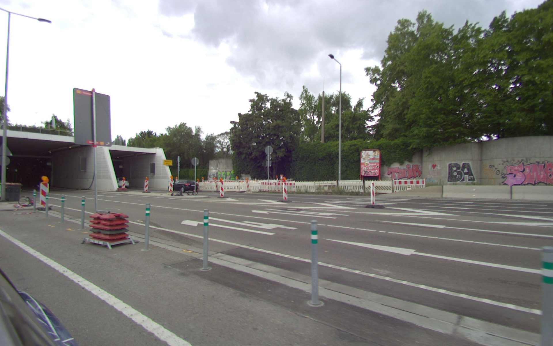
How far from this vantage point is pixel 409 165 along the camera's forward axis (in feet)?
91.4

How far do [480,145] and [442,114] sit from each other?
4194 mm

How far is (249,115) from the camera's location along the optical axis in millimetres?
33020

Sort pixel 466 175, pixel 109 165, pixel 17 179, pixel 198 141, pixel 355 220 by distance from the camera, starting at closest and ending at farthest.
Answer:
1. pixel 355 220
2. pixel 466 175
3. pixel 109 165
4. pixel 198 141
5. pixel 17 179

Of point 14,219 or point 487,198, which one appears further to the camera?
point 487,198

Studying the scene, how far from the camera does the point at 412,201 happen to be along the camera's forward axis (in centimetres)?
1725

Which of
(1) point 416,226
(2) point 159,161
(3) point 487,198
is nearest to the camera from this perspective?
(1) point 416,226

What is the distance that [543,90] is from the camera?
19.1 meters

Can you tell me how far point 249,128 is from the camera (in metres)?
33.5

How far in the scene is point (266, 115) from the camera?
33.1 m

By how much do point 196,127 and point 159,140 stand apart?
16.6m

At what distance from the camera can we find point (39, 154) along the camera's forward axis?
1884 inches

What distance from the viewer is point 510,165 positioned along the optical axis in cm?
2153

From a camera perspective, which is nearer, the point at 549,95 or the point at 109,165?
the point at 549,95

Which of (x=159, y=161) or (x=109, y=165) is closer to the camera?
(x=109, y=165)

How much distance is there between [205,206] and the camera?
14983 millimetres

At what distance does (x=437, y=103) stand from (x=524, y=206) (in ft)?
41.2

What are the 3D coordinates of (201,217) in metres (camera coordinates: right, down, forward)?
(-2.64, 1.67, 10.74)

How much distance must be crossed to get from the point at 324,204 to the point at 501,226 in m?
8.56

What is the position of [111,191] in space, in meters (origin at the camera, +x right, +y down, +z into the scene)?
(-17.00, 2.02, 30.32)

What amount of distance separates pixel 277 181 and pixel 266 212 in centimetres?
2251

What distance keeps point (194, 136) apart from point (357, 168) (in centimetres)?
3729

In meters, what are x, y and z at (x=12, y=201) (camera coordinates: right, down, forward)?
(-15.64, 1.74, 17.28)
